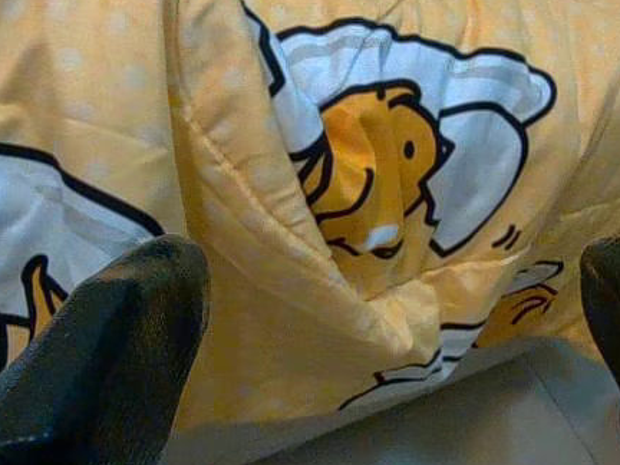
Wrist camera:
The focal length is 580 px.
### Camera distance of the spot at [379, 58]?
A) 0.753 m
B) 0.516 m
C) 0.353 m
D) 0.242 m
C

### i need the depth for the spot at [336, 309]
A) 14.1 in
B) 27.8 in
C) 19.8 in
A

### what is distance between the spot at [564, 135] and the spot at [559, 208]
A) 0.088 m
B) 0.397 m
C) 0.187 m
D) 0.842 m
A

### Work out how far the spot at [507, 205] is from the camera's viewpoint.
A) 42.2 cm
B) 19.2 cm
A

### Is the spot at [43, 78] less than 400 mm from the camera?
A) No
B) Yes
B

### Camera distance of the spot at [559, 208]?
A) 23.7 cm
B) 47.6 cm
B

